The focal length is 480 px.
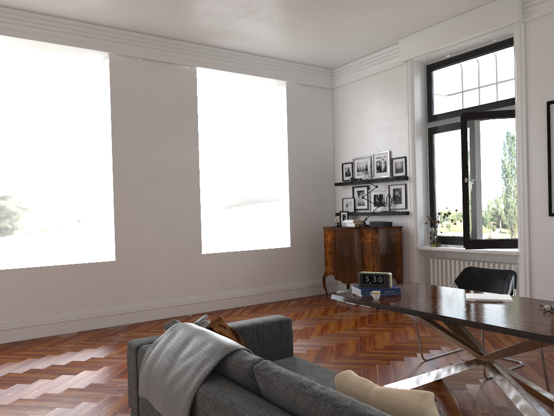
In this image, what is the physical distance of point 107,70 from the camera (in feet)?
21.4

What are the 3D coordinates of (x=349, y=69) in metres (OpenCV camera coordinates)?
(1.24, -2.54, 8.21)

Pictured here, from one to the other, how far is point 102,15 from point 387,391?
5.92 meters

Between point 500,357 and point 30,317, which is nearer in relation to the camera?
point 500,357

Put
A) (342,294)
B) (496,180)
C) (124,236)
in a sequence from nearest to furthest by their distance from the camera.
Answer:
(342,294) < (496,180) < (124,236)

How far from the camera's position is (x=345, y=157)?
8.39 m

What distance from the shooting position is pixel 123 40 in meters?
6.49

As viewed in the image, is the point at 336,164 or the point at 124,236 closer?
the point at 124,236

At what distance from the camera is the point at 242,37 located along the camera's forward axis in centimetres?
689

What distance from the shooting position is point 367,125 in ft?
26.0

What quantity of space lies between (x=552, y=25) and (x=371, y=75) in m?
2.84

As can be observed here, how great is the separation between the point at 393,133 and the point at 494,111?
169cm

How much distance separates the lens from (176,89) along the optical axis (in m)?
6.97

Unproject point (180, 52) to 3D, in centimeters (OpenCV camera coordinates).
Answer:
(-140, -240, 695)

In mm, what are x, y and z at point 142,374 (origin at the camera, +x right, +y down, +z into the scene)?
(-795, 915, 2825)

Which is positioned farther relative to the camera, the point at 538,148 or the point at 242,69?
the point at 242,69

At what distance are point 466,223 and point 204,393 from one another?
483 cm

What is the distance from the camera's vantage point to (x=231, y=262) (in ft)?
24.5

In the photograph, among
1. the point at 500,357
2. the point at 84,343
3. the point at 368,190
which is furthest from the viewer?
the point at 368,190

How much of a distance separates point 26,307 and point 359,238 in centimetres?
458

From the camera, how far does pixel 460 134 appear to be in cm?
683

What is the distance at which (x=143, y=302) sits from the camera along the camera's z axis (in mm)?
6670

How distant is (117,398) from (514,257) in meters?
5.14
